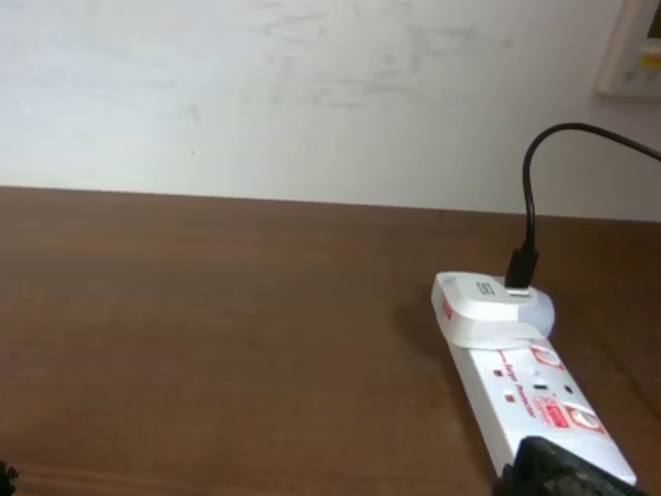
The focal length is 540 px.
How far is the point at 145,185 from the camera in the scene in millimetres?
606

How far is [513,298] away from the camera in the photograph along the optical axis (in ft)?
1.211

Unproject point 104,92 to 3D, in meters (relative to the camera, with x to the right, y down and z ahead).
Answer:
(-0.242, -0.167, 0.553)

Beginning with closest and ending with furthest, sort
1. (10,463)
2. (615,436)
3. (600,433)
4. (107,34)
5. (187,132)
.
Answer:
(10,463), (600,433), (615,436), (107,34), (187,132)

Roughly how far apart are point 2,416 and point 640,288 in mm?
533

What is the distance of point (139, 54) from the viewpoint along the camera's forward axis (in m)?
0.539

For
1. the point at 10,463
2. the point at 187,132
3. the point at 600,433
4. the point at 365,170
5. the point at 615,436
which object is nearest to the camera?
the point at 10,463

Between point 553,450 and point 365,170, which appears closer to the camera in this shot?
point 553,450

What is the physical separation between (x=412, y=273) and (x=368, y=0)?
0.268m

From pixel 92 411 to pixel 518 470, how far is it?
28.2 cm

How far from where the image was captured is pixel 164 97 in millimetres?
562

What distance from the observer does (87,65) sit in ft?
1.768

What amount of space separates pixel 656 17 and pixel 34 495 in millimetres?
647

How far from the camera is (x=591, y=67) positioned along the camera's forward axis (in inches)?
23.23

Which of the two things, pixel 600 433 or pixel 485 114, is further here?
pixel 485 114

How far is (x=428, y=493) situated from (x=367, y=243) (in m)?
0.293

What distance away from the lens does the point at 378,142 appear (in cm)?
60.7

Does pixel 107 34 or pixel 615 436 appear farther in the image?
pixel 107 34

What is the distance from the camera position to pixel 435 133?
608 millimetres

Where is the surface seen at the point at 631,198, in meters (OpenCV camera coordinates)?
(0.340, -0.056, 0.667)

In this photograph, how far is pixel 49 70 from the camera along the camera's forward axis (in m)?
0.537

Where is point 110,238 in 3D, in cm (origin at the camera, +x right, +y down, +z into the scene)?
(-21.4, -0.9, 50.3)

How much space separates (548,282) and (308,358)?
0.261m
